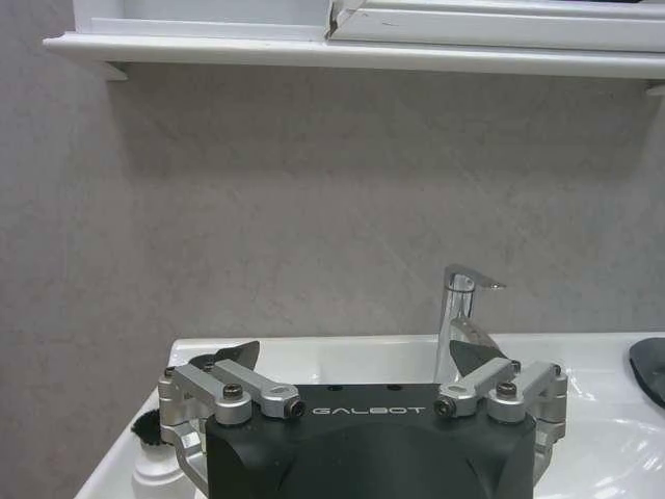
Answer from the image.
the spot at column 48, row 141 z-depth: 53.3 centimetres
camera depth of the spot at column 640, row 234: 61.2 centimetres
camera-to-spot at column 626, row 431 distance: 53.7 centimetres
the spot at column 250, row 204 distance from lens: 56.4 centimetres
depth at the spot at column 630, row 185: 59.3 centimetres
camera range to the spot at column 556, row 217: 60.2 centimetres
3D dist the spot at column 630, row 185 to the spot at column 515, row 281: 21.3 centimetres
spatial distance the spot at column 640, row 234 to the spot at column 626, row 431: 28.7 centimetres
